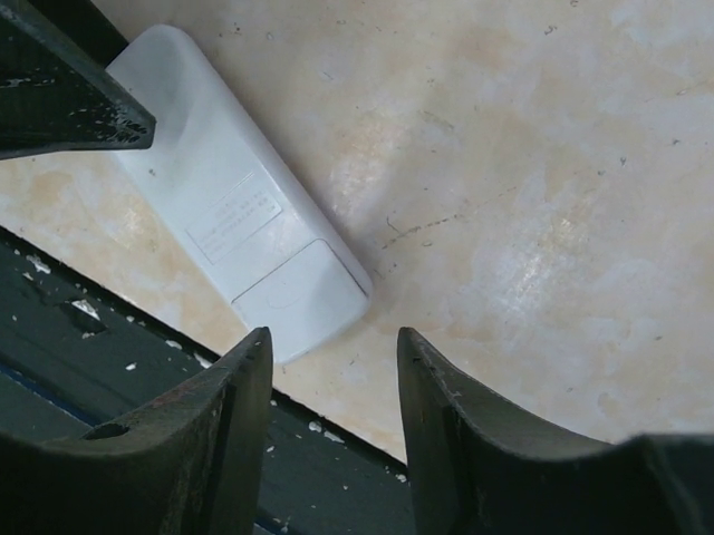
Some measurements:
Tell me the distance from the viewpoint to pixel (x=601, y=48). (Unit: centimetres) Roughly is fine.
17 centimetres
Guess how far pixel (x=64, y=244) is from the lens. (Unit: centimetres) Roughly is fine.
22 centimetres
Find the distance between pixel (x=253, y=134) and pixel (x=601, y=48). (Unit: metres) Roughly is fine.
0.13 metres
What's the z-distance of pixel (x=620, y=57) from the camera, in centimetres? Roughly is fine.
17 centimetres
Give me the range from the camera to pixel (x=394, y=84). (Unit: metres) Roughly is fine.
0.19 metres
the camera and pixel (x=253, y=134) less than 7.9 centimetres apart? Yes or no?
no
